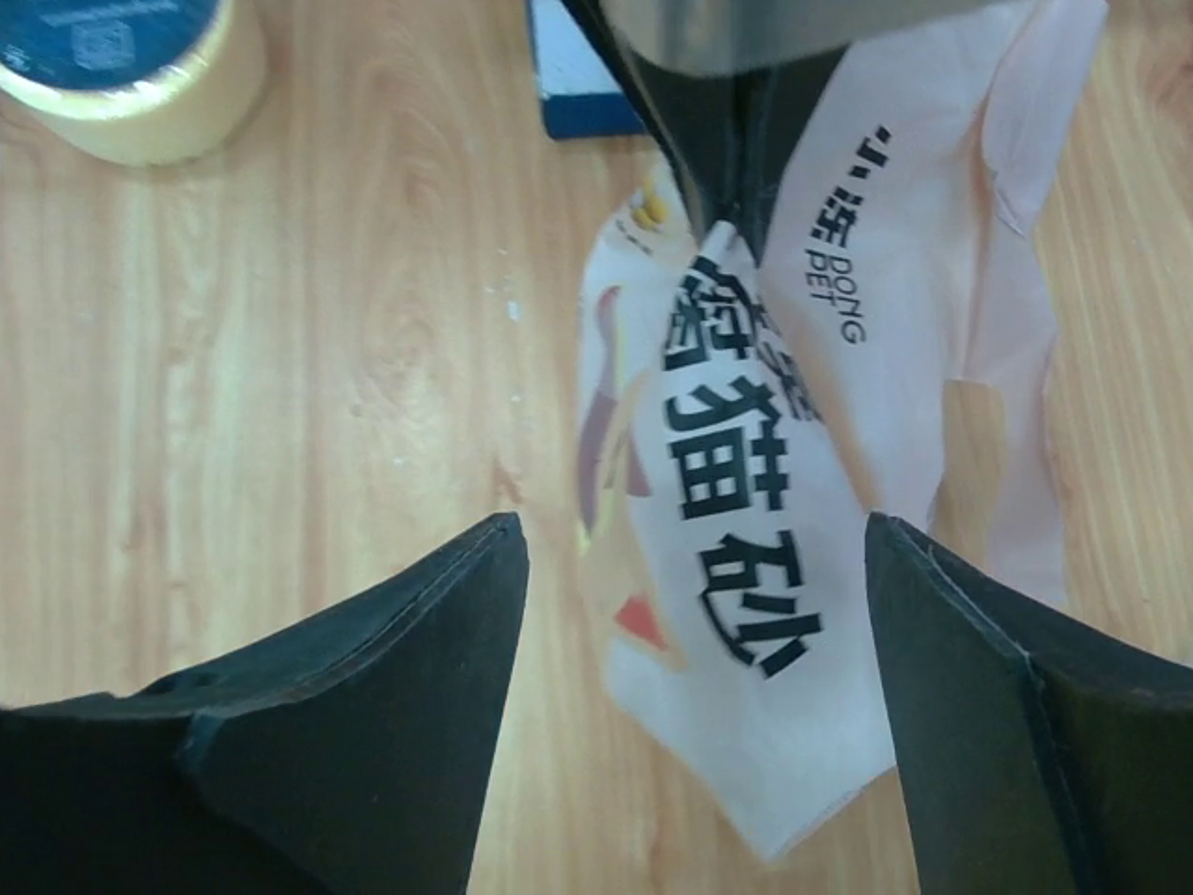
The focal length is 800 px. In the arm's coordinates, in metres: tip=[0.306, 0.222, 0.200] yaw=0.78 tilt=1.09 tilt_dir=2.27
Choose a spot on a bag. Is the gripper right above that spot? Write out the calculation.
Bag: pixel (815, 278)
Going straight down, the gripper lands at: (655, 547)
Error right in the picture ≈ 0.043 m
Error up in the picture ≈ 0.072 m
Picture right, in the arm's axes = (cos(yaw), sin(yaw)) = (cos(0.78), sin(0.78)) = (0.711, 0.703)
Picture up, in the arm's axes = (-sin(yaw), cos(yaw)) = (-0.703, 0.711)
Move = error right × picture right + error up × picture up = 0.043 × (0.711, 0.703) + 0.072 × (-0.703, 0.711) = (-0.020, 0.081) m
Target = tip + move = (0.306, 0.222) + (-0.020, 0.081) = (0.286, 0.303) m
Length of the move = √((-0.020)² + 0.081²) = 0.083 m
Lined up (within 0.02 m)? 0.083 ≥ 0.02, so no
